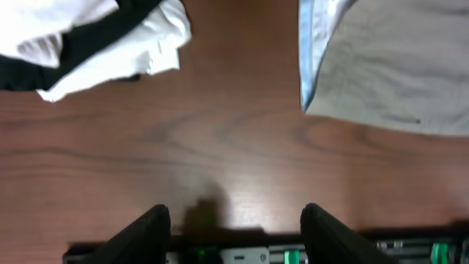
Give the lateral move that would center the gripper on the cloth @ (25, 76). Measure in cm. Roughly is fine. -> 21 to the left
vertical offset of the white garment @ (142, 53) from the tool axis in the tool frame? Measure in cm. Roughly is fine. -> 3 up
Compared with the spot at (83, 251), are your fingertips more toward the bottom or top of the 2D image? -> top
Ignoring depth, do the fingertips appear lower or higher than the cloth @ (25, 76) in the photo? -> lower
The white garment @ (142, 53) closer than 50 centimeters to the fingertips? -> yep
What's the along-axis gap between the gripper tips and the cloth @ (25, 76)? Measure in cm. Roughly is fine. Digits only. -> 16
